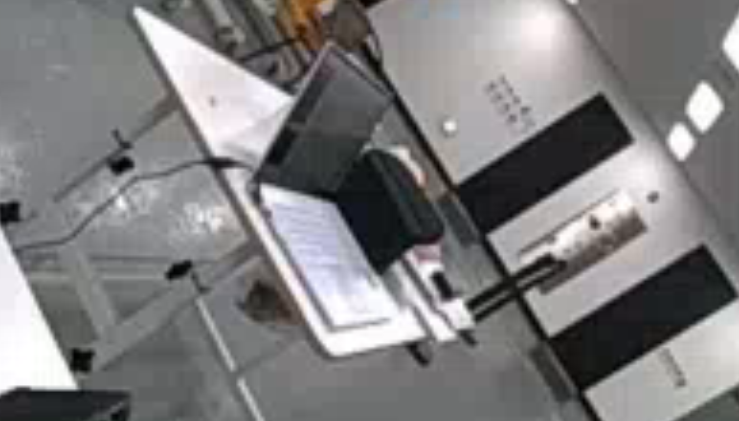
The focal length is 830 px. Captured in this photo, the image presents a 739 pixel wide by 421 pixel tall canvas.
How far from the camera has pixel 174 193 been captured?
2.92 metres

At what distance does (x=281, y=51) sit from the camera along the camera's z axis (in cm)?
535.2

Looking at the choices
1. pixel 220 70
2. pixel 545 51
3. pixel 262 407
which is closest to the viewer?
pixel 220 70

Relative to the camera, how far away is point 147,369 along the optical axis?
2.16 meters

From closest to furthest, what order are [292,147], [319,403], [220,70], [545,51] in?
[292,147]
[220,70]
[319,403]
[545,51]

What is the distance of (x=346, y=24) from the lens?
15.681 feet

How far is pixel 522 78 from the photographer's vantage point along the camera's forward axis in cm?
848.8

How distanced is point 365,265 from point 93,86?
5.676ft

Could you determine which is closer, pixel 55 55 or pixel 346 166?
pixel 346 166

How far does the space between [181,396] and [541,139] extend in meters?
6.85

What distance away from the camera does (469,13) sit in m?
8.42

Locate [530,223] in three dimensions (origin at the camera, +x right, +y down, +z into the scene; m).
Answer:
(1.703, 0.133, 8.687)

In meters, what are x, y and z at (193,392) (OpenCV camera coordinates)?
(-0.465, 0.483, 2.285)

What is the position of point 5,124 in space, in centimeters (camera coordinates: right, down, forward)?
(-95.0, -23.0, 223.8)

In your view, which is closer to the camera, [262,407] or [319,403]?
[262,407]

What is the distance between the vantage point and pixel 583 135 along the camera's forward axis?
853.5 cm

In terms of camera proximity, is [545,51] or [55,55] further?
[545,51]

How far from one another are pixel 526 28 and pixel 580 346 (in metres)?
3.46

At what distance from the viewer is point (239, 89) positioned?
4.856ft

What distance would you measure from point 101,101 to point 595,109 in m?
6.56

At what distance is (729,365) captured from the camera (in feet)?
29.16

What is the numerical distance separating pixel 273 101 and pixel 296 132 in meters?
0.46

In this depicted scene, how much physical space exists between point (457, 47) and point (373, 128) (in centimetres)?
717.0
